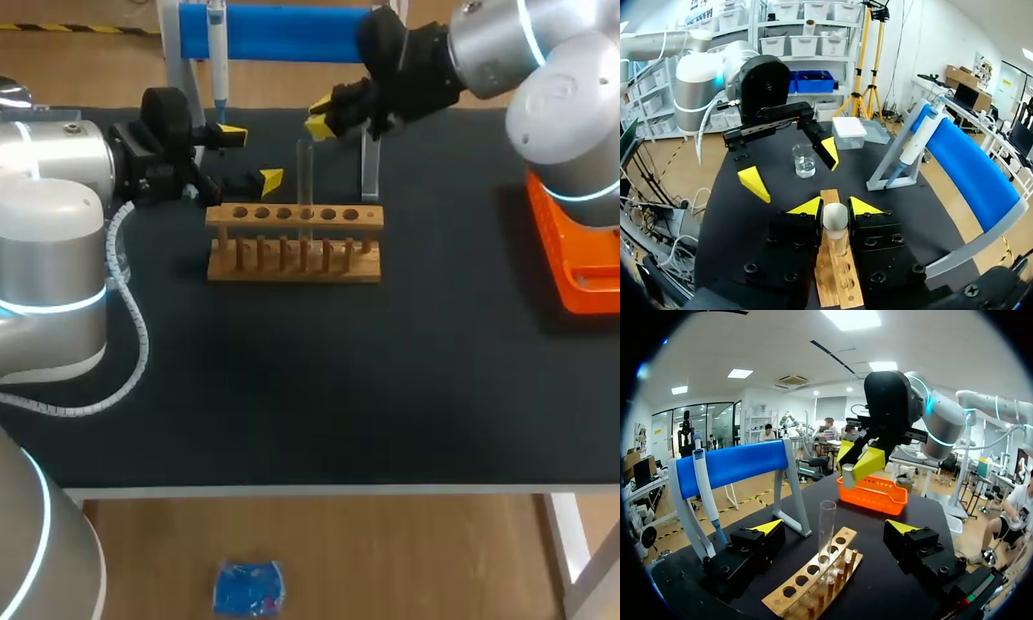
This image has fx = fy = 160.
The photo places the white box seen at (852,132) at a depth of fifty-five centimetres.
The camera is separated from the spot at (823,13) by one hundred sixteen centimetres.
Of the spot at (881,25) and the spot at (955,205), the more distant from the viewpoint is the spot at (881,25).
